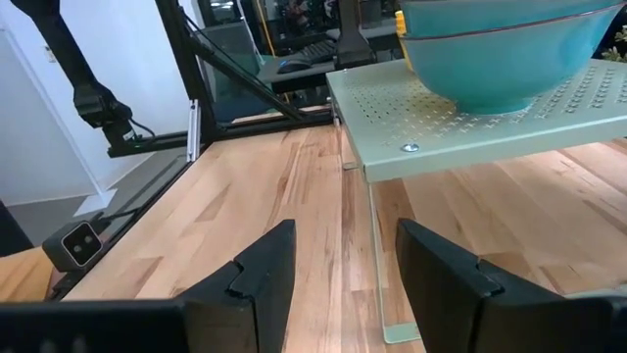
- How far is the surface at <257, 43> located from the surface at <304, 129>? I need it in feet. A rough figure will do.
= 10
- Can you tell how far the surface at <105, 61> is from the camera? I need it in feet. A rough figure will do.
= 9
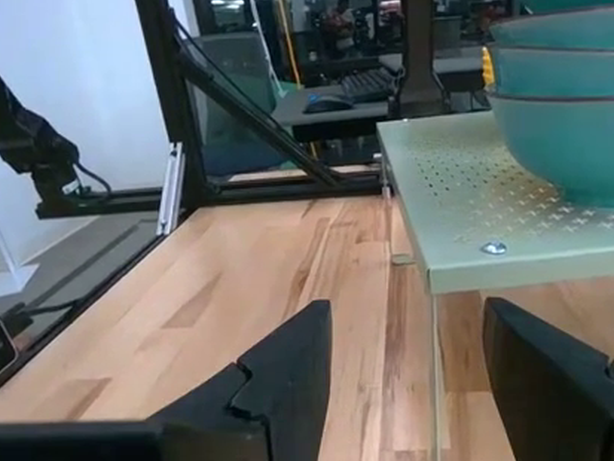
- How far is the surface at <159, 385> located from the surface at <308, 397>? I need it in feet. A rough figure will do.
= 1
